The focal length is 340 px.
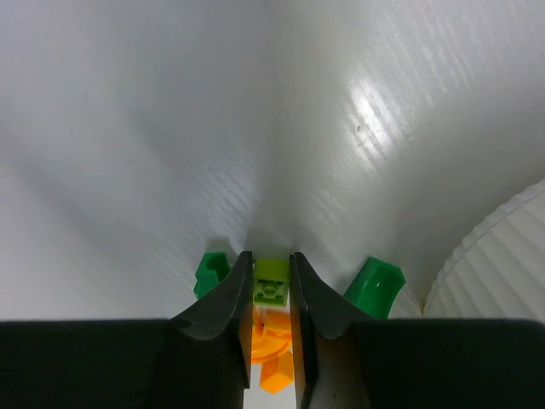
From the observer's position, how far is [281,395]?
0.194 m

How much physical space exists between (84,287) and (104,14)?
124mm

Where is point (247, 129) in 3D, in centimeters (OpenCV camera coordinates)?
(-1.2, -3.0, 12.5)

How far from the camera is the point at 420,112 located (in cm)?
11.8

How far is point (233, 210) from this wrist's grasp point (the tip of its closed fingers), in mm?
28

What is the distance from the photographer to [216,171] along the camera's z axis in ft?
0.438

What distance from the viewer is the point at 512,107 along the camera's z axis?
0.115 metres

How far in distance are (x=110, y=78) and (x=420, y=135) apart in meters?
0.114

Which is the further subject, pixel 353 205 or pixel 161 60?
pixel 353 205

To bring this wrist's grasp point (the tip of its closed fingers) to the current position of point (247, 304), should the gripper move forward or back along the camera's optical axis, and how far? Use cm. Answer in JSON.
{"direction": "back", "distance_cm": 5.4}

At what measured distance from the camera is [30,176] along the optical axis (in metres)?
0.140

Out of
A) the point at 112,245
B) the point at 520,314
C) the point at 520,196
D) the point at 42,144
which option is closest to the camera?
the point at 520,314

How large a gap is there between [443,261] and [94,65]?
0.159 m

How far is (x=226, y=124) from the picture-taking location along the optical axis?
0.125m

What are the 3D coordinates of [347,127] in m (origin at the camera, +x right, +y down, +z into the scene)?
(0.025, -0.030, 0.122)

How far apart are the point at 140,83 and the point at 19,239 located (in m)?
0.100

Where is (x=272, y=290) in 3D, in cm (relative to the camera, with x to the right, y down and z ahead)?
(-0.3, 3.5, 14.5)

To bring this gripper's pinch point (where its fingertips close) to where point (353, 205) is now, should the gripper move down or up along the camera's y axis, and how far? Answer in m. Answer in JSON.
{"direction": "up", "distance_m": 0.023}

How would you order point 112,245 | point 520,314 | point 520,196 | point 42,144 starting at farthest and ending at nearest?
point 112,245
point 42,144
point 520,196
point 520,314

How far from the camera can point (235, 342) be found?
7.0 cm

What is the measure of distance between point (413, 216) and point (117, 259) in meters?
0.134

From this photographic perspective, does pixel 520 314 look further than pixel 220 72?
No

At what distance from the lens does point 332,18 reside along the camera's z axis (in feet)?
0.351

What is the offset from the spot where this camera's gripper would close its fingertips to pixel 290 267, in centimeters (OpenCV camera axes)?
(0.8, 0.1, -1.9)

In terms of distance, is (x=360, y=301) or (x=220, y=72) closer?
(x=220, y=72)

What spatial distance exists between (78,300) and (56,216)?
1.93 inches

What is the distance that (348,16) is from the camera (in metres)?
0.106
